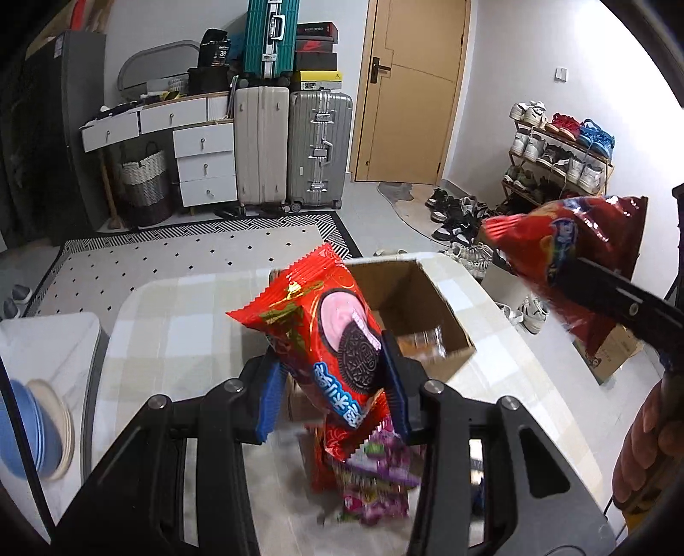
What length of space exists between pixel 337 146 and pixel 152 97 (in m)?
1.22

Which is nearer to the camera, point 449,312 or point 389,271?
point 449,312

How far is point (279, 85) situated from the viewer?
1.20 m

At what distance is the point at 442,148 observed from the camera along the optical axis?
231.9 cm

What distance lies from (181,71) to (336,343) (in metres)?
1.96

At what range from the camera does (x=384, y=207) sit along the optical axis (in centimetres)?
189.0

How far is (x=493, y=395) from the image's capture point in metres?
0.32

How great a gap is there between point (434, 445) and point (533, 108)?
6.438ft

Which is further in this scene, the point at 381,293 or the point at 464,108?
the point at 464,108

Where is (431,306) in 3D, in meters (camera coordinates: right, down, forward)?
(0.131, 0.049, 0.343)

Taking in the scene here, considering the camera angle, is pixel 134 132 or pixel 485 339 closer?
pixel 485 339

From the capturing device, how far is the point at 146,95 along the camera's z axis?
1028 mm

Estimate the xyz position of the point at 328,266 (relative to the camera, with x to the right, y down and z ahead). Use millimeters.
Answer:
(-3, -2, 123)

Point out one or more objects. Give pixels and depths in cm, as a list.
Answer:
- red Oreo pack [325, 338]: 9.7 cm
- table [141, 342]: 33.6 cm
- open cardboard box [428, 317]: 34.9 cm

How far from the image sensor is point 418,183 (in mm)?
2491

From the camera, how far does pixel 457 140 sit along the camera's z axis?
2.27 meters

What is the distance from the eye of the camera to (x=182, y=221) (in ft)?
4.83

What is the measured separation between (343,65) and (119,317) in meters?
2.10
